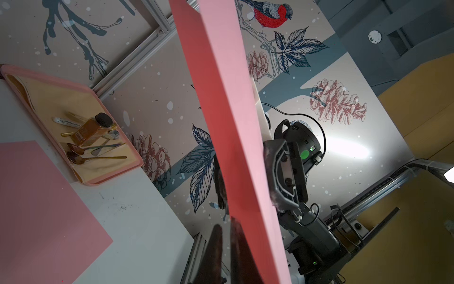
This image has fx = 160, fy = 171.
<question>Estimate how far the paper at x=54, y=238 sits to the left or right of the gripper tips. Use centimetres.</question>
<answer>It's 33.4 centimetres to the left.</answer>
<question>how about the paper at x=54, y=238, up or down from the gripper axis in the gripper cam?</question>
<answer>Go down.</answer>
